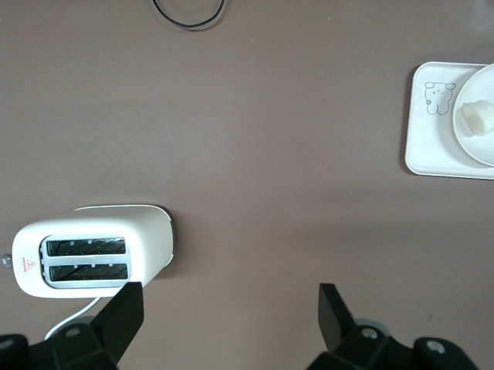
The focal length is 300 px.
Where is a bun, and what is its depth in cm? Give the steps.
Pixel: (478, 117)
Edge pixels: (477, 101), (477, 135)
Size in pixels = 135 - 101 = 34 px
Actual size ~ 6.7 cm
Depth = focal length * actual size / size in pixels = 300 * 6.7 / 34 = 59.1 cm
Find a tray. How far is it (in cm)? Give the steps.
Pixel: (424, 147)
Edge pixels: (448, 176), (455, 63)
Size in pixels = sqrt((455 - 448)**2 + (176 - 63)**2) = 113 px
Actual size ~ 22.2 cm
Depth = focal length * actual size / size in pixels = 300 * 22.2 / 113 = 58.9 cm
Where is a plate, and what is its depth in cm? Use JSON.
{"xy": [472, 149], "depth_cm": 59.7}
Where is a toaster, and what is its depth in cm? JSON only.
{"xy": [147, 232], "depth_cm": 49.9}
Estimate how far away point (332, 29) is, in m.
0.589
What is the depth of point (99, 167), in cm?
62.3
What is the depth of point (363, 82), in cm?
59.6
